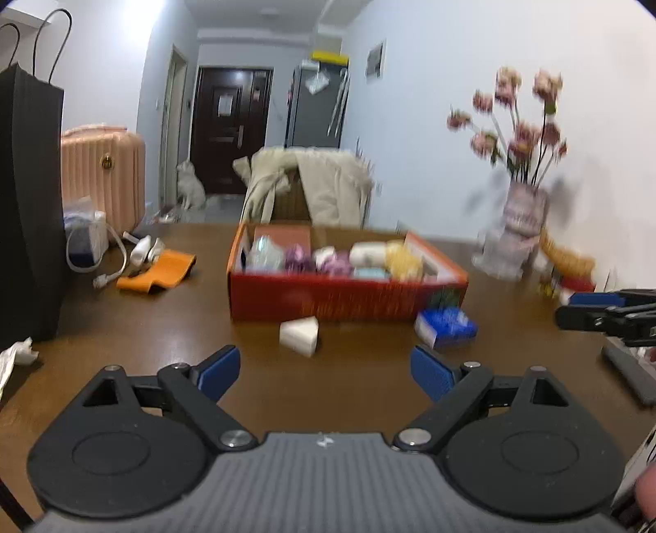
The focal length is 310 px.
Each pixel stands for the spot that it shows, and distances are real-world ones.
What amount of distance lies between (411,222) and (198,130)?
387.9 centimetres

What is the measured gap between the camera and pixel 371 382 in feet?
0.987

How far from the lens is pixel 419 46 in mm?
1370

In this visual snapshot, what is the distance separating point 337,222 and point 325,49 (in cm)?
307.6

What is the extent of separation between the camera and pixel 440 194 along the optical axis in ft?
4.399

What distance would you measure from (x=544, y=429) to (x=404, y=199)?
5.747ft

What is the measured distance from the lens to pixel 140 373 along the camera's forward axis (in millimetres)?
255

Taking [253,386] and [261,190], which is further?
[261,190]

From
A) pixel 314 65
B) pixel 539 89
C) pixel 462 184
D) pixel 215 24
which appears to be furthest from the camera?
pixel 215 24

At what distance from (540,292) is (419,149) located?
1.172 meters

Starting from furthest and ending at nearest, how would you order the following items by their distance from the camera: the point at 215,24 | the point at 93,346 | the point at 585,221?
the point at 215,24 → the point at 585,221 → the point at 93,346

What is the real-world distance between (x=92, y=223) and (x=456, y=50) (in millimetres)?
1552

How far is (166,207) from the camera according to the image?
3.471 meters

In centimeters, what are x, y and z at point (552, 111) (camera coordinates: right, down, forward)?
(52.8, -37.9, 49.2)

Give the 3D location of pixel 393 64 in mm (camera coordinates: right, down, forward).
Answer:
(463, -1445, 1729)

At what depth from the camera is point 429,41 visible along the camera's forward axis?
126.8cm

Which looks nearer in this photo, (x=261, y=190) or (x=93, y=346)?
(x=93, y=346)

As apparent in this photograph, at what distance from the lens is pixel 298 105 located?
2.743 meters

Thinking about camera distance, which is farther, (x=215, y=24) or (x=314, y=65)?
(x=215, y=24)

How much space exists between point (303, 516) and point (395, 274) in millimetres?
492

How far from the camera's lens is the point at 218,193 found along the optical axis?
4.421 meters

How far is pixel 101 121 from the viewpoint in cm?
191.8

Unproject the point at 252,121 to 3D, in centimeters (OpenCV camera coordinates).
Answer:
(-112.9, -232.0, 416.5)
